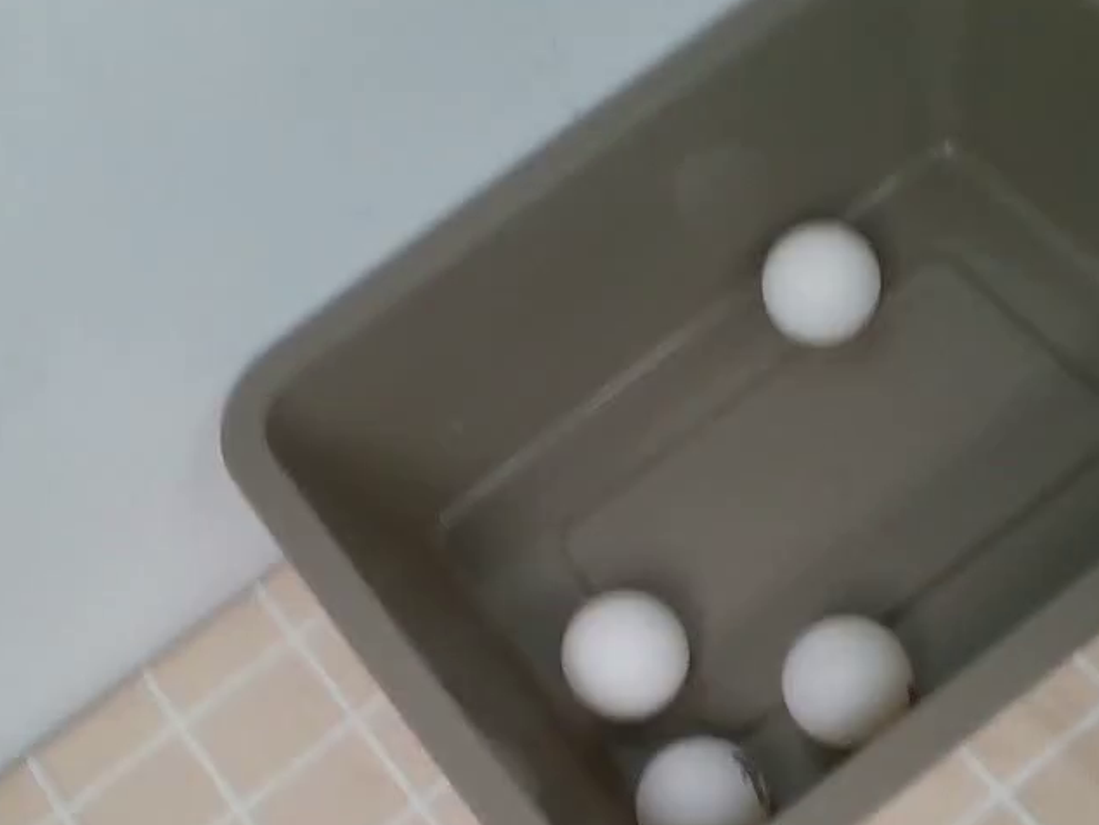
(1) What does the ball at pixel (819, 271) measure across? [mm] Answer in JSON.
Solution: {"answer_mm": 39}
